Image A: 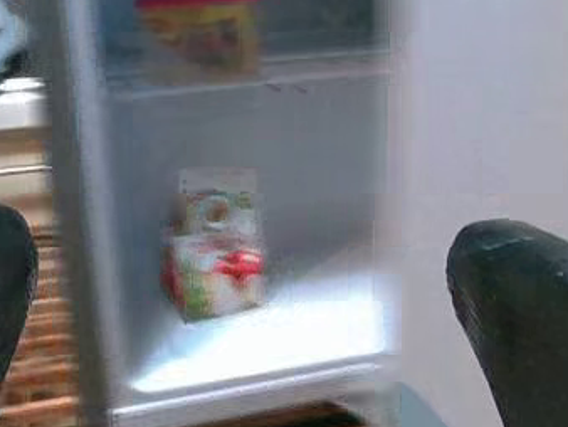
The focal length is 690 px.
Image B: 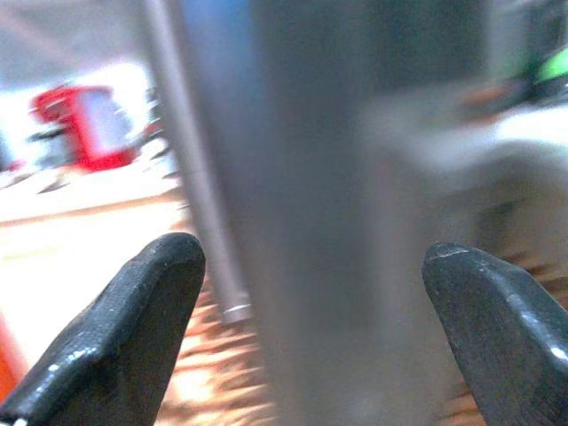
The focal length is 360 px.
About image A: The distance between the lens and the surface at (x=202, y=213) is 0.57m.
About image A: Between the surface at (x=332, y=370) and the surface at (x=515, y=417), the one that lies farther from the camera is the surface at (x=332, y=370).
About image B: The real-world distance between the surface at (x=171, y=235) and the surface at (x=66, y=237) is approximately 0.96m.
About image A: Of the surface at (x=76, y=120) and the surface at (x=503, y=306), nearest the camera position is the surface at (x=503, y=306).
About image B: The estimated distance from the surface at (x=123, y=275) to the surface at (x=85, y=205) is 0.92m.
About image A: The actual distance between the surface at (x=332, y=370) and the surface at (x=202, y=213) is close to 0.16m.
